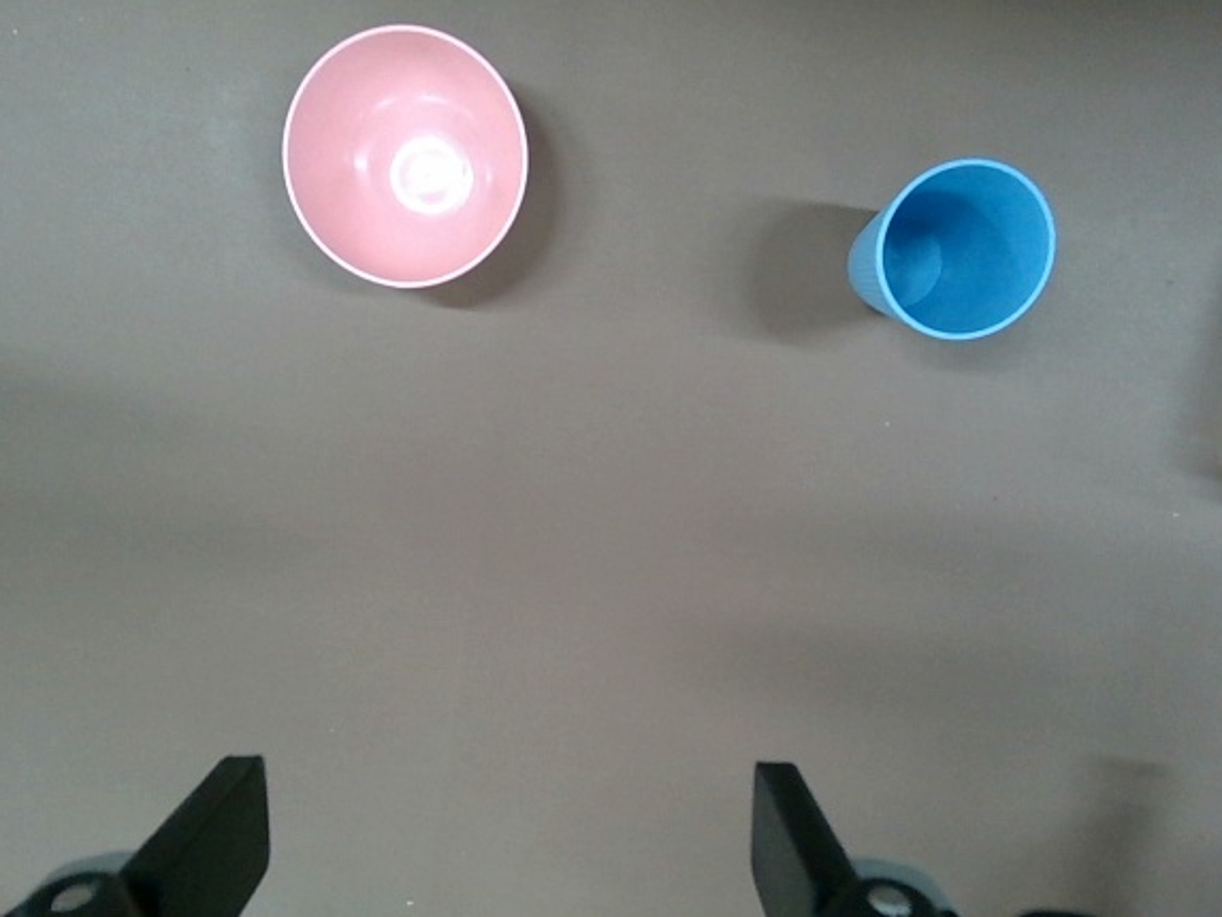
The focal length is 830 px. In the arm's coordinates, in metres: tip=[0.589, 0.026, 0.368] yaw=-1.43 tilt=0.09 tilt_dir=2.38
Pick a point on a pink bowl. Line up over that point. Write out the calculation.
Pink bowl: at (404, 135)
Going straight down, the gripper lands at: (591, 473)
Offset right in the picture ≈ -0.110 m
Offset up in the picture ≈ 0.206 m
Picture right, in the arm's axes = (cos(yaw), sin(yaw)) = (cos(-1.43), sin(-1.43)) = (0.140, -0.990)
Picture up, in the arm's axes = (-sin(yaw), cos(yaw)) = (0.990, 0.140)
Move = offset right × picture right + offset up × picture up = -0.110 × (0.140, -0.990) + 0.206 × (0.990, 0.140) = (0.189, 0.138) m
Goal = tip + move = (0.589, 0.026) + (0.189, 0.138) = (0.778, 0.164) m
Distance to move = √(0.189² + 0.138²) = 0.234 m
Lined up before moving (within 0.02 m)? 0.234 ≥ 0.02, so no
